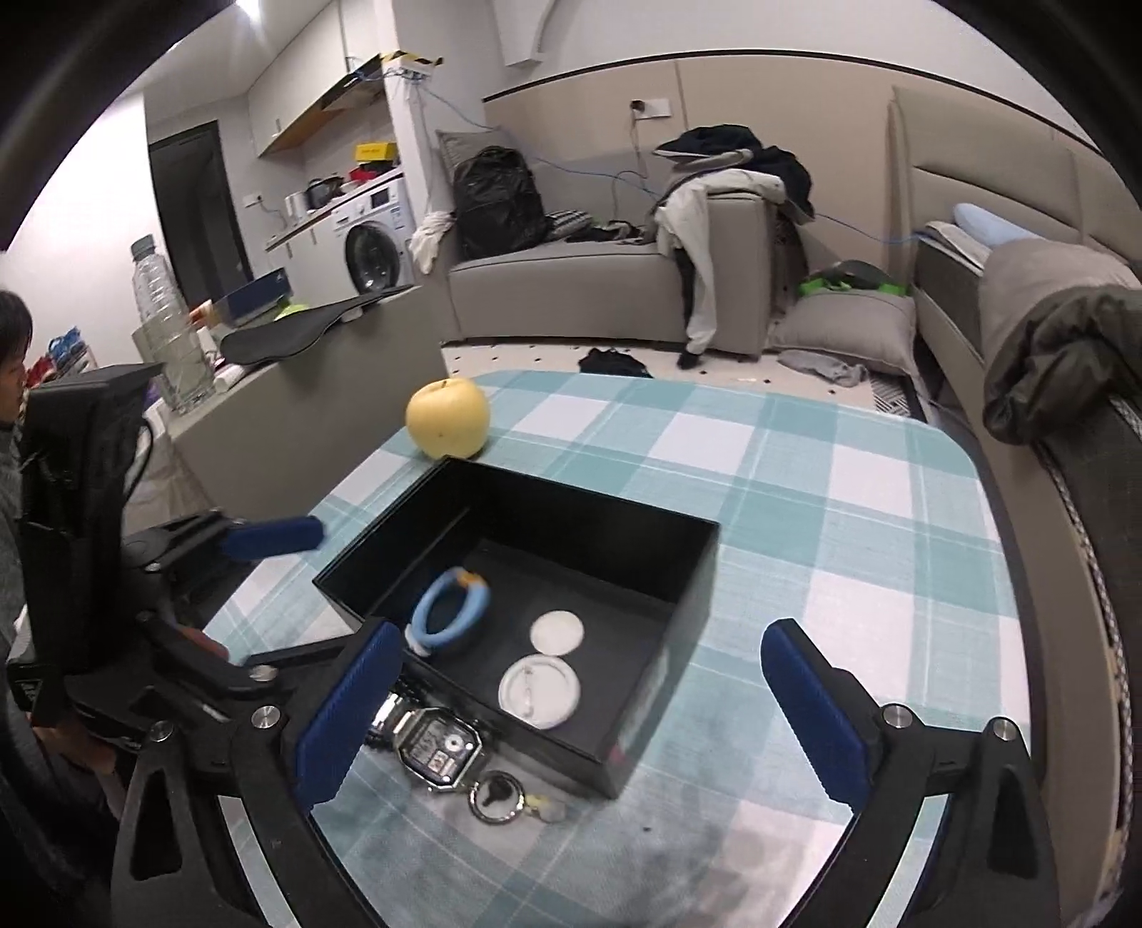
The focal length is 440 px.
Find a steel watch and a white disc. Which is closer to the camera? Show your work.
Steel watch: pixel (437, 747), depth ≈ 17.9 cm
White disc: pixel (557, 631), depth ≈ 23.9 cm
Comparison: 17.9 < 23.9
Answer: steel watch
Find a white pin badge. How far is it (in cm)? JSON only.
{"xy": [537, 692], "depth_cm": 20.9}
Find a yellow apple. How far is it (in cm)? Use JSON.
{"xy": [448, 417], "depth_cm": 35.0}
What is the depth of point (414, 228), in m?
1.645
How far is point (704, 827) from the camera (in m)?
0.148
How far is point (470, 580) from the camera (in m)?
0.271
